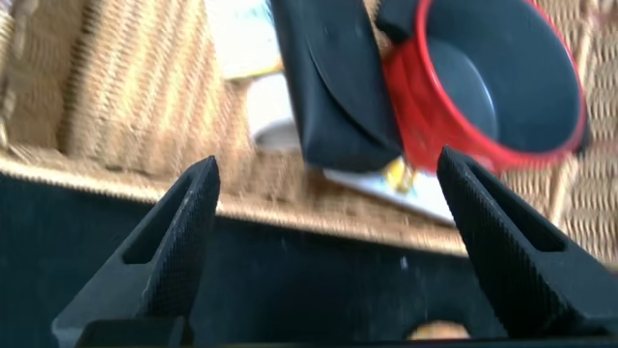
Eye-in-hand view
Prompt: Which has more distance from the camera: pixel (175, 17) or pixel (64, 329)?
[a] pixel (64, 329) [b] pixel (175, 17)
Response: b

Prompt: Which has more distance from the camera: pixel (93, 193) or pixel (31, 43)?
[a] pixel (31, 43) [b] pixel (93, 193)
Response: b

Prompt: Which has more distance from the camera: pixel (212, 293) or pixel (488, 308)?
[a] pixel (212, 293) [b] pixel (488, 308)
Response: b

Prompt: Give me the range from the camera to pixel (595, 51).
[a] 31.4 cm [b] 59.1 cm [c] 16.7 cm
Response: a

